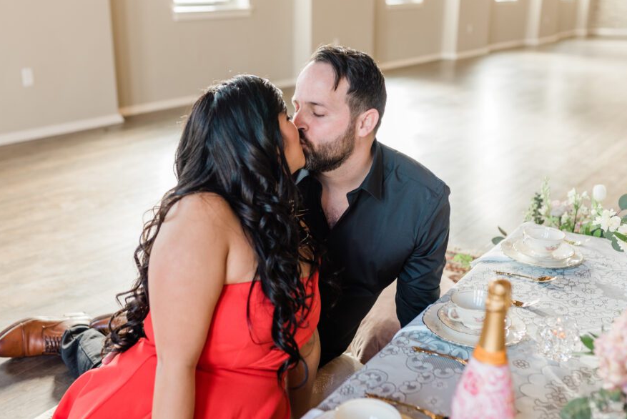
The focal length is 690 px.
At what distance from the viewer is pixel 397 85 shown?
9.18 metres

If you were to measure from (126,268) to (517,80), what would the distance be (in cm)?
773

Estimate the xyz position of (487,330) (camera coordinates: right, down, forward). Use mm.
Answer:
(198, 138, 797)

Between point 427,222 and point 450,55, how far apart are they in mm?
11097

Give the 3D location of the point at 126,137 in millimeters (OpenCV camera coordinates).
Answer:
(-1624, -625, 5990)

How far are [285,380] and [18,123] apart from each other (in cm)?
501

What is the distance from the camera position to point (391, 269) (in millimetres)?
1906

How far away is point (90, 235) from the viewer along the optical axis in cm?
373

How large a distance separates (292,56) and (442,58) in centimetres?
443

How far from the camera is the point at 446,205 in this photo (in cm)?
186

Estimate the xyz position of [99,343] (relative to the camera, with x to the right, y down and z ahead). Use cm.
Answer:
(-69, 43, 222)

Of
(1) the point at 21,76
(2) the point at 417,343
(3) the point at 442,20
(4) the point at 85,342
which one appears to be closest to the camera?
(2) the point at 417,343

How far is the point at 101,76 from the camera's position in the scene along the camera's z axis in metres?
6.32

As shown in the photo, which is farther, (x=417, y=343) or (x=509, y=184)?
(x=509, y=184)

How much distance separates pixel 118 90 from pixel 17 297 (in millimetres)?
4205

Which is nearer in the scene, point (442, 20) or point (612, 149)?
point (612, 149)

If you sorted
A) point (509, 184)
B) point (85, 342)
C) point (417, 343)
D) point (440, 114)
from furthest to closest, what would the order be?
1. point (440, 114)
2. point (509, 184)
3. point (85, 342)
4. point (417, 343)

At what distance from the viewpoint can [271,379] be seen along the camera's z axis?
54.2 inches

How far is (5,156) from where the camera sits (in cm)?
527

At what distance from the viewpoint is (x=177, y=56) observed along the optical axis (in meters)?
7.24

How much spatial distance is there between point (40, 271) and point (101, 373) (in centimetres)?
206

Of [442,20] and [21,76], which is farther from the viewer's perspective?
[442,20]

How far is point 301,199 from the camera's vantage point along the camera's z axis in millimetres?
1694
